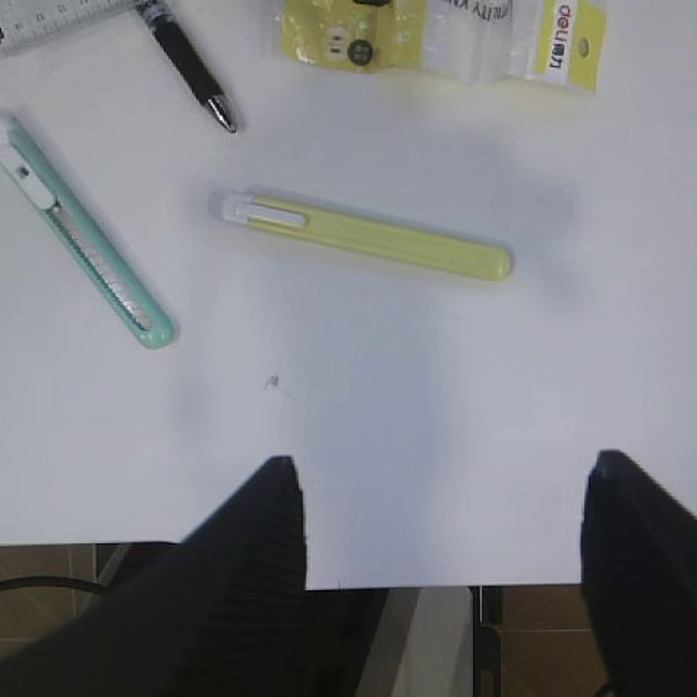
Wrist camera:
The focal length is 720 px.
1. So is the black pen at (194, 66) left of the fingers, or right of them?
left
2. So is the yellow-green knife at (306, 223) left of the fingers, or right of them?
left
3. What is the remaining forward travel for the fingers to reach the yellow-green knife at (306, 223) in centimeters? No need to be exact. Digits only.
21
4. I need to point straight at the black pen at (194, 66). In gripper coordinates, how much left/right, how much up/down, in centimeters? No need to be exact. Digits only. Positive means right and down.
[-10, -4]
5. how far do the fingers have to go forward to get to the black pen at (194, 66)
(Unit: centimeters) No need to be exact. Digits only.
24
